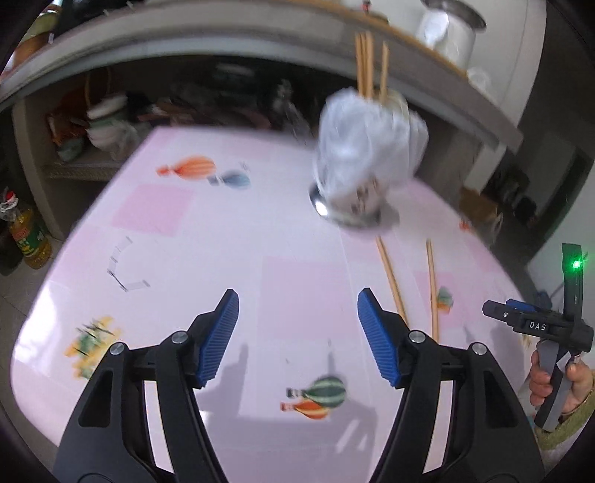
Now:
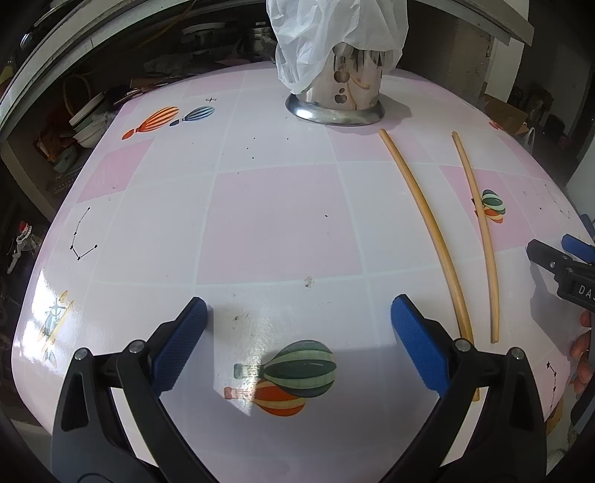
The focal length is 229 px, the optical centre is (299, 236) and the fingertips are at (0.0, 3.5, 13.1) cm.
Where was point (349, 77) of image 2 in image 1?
[366, 191]
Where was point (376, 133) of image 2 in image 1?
[374, 240]
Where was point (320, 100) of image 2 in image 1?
[339, 204]
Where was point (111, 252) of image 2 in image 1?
[164, 294]
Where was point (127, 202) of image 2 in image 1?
[178, 252]
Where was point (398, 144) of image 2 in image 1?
[387, 250]
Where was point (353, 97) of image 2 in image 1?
[365, 207]
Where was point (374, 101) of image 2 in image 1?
[376, 207]
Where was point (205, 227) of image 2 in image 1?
[257, 296]
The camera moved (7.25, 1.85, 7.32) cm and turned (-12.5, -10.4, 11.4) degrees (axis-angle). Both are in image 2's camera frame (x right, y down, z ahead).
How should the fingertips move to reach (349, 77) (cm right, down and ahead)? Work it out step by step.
Same point in image 1: (366, 191)
Lens distortion: too large to triangulate
Estimated depth ≈ 17.6 cm
Right of the camera ≈ 4.8 cm
Down from the camera ≈ -15.2 cm
Offset = (right, down, depth) - fingertips = (4.8, -15.2, 17.6) - (0.0, 3.5, 13.1) = (4.8, -18.7, 4.5) cm
Between the fingers? no
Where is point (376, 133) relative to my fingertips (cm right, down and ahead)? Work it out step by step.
Same point in image 1: (374, 240)
Lens distortion: too large to triangulate
Estimated depth ≈ 20.8 cm
Right of the camera ≈ 8.0 cm
Down from the camera ≈ -10.6 cm
Offset = (right, down, depth) - fingertips = (8.0, -10.6, 20.8) - (0.0, 3.5, 13.1) = (8.0, -14.1, 7.7) cm
Between the fingers? no
